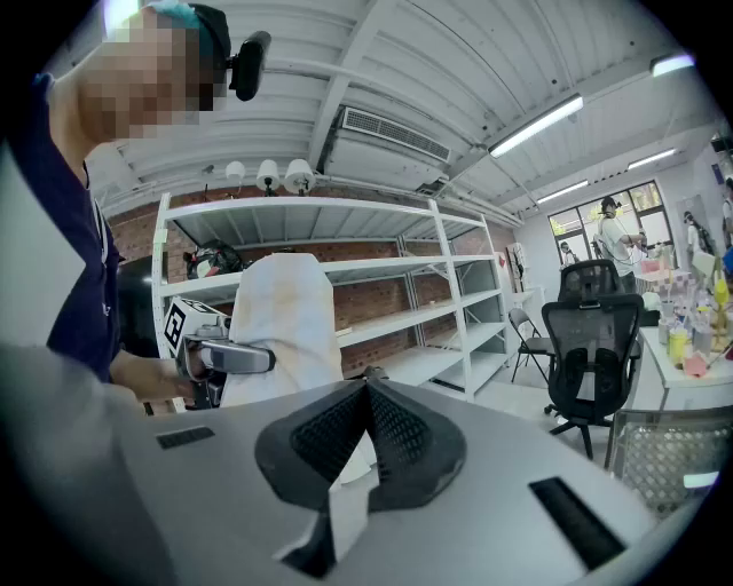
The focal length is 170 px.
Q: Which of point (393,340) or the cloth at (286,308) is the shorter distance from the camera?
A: cloth at (286,308)
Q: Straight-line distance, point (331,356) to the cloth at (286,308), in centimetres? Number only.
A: 8.0
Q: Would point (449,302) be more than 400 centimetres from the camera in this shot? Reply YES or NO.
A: NO
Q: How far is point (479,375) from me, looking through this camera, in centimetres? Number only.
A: 150.8
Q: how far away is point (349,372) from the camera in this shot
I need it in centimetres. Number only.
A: 151.0
